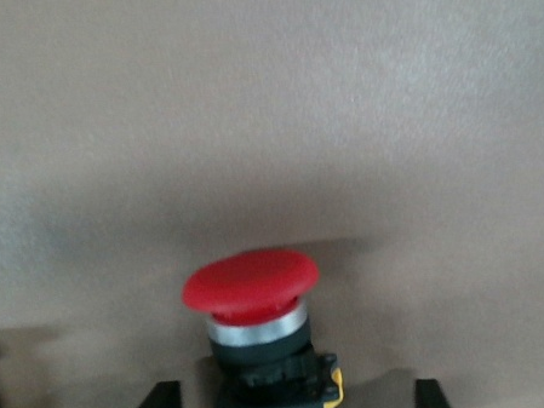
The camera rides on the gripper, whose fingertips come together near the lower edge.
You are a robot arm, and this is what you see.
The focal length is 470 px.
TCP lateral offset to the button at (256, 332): left by 1.0 centimetres
